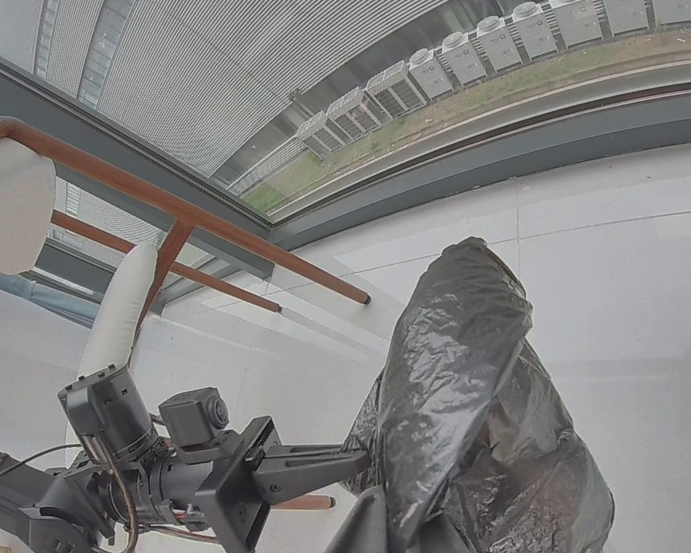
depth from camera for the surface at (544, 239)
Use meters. 0.442 m from the camera.
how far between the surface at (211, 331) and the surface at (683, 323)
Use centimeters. Estimated: 137.5 cm.
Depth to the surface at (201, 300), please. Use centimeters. Roughly 146.9 cm from the viewpoint.
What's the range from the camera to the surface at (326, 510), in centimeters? Looks like 52.0 cm.
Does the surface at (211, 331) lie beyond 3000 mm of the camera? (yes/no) No
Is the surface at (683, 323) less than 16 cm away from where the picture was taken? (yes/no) No
